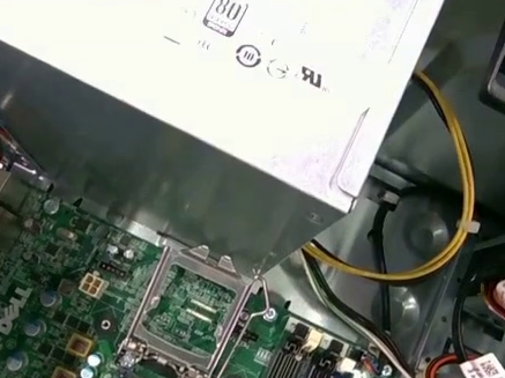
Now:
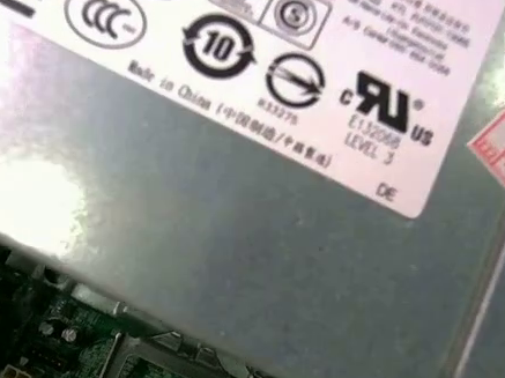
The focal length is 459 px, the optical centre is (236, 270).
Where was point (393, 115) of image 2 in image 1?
[315, 81]
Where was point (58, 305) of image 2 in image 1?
[118, 237]
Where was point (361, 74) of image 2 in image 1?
[303, 66]
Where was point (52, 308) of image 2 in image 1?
[114, 238]
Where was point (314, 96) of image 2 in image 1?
[285, 75]
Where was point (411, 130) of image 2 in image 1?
[322, 87]
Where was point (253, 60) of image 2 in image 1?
[262, 61]
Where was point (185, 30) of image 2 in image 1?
[236, 50]
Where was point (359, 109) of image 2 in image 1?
[302, 80]
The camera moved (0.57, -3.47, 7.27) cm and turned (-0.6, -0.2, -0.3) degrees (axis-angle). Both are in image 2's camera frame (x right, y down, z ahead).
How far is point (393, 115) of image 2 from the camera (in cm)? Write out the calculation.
In image 1: (315, 81)
Lens distortion: small
Corrected for the turn = (315, 81) rotated by (0.6, 0.2, 0.3) degrees = (318, 76)
Disparity in x = 318 - 393 = -75 px
Pixels from centre = 318 - 236 = 82 px
Depth = (focal length × move right - pixels from centre × move ahead) / disparity = (459 × 0.57 - 82 × 7.27) / (-75) = (261.63 - 596.14) / (-75) = -334.51 / (-75) = 4.5 cm
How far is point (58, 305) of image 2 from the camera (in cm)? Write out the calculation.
In image 1: (118, 237)
Lens distortion: small
Corrected for the turn = (118, 237) rotated by (0.6, 0.2, 0.3) degrees = (120, 232)
Disparity in y = 232 - 305 = -73 px
Pixels from centre = 232 - 270 = -38 px
Depth = (focal length × move down - pixels from centre × move ahead) / disparity = (459 × (-3.47) - (-38) × 7.27) / (-73) = (-1592.73 - (-276.26)) / (-73) = -1316.47 / (-73) = 18.0 cm
